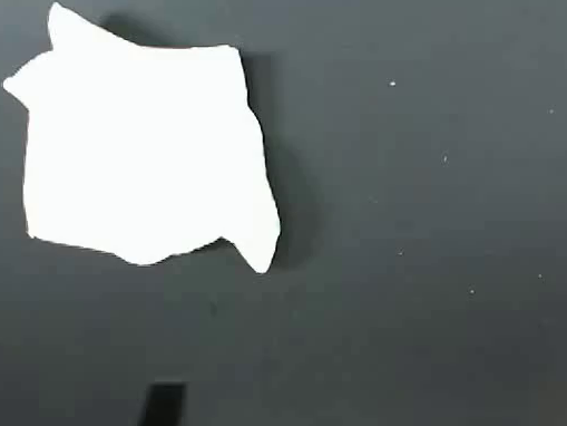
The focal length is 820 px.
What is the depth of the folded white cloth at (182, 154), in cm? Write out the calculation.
Physical size ≈ 18.5 cm
Opposite edges: (28, 117), (268, 176)
Size in pixels = √((268 - 28)² + (176 - 117)²) = 247 px
Depth = focal length · physical size / size in pixels = 820 · 18.5 / 247 = 61.4 cm
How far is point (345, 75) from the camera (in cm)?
53.7
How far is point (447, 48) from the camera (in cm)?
51.5
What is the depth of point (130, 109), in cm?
58.0
